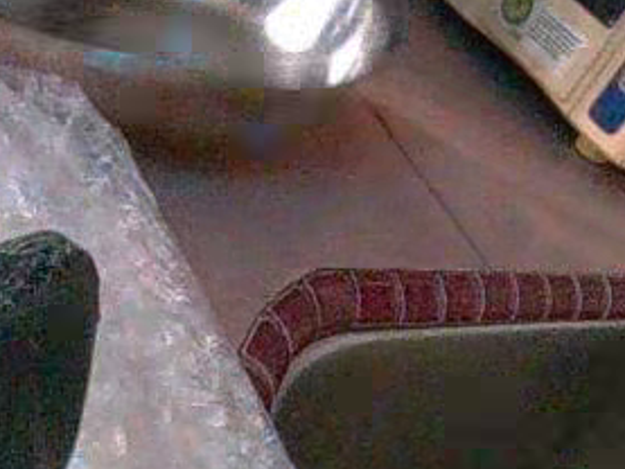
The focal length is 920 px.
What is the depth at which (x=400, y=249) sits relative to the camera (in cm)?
31.8

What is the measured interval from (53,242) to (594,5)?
14.41 inches

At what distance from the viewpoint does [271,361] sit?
253mm

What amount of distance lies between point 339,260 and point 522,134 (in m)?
0.175

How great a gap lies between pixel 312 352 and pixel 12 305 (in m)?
0.201

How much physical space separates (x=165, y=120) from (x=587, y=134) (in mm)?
224

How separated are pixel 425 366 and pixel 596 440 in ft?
0.480

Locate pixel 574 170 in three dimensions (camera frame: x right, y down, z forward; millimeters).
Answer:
(123, -30, 431)

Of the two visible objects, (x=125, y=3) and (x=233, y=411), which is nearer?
(x=233, y=411)

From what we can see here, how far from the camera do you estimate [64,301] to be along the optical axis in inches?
3.49

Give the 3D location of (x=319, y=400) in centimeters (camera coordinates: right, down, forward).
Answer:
(0.2, 5.4, 29.7)

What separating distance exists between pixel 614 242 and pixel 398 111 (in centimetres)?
11.0

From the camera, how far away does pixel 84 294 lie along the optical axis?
95 mm

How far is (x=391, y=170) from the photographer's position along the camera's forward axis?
355 millimetres

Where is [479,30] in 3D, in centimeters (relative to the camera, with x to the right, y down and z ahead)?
(8.5, -10.4, 46.4)

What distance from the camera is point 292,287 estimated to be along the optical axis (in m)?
0.273

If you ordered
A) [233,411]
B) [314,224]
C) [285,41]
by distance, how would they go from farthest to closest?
[285,41]
[314,224]
[233,411]

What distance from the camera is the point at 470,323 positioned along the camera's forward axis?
1.055 ft

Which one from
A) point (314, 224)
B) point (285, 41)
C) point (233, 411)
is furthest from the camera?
point (285, 41)

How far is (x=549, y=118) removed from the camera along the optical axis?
1.527 ft

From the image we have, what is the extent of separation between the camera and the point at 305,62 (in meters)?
0.340
